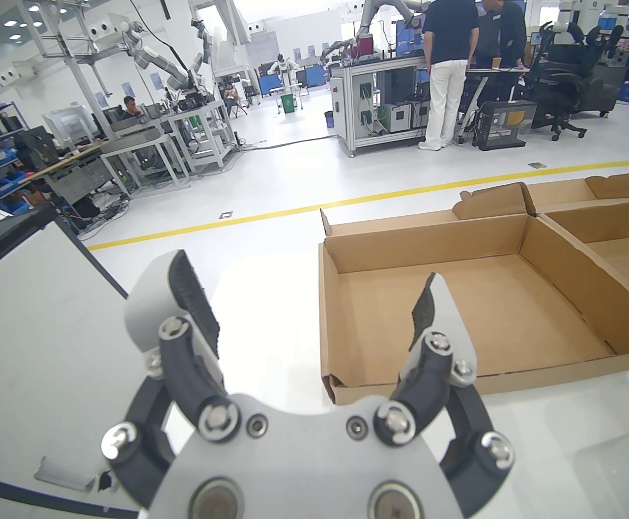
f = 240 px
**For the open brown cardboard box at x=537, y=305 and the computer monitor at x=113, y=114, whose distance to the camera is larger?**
The computer monitor

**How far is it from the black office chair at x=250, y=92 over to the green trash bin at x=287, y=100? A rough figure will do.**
Roughly 1.19 metres

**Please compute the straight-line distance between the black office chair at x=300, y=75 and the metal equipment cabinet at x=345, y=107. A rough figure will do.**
Roughly 3.93 metres

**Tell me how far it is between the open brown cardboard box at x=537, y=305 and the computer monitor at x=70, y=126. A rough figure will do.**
Roughly 4.80 metres

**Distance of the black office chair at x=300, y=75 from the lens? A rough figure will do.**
Roughly 5.49 metres

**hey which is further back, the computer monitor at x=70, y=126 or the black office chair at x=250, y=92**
The black office chair

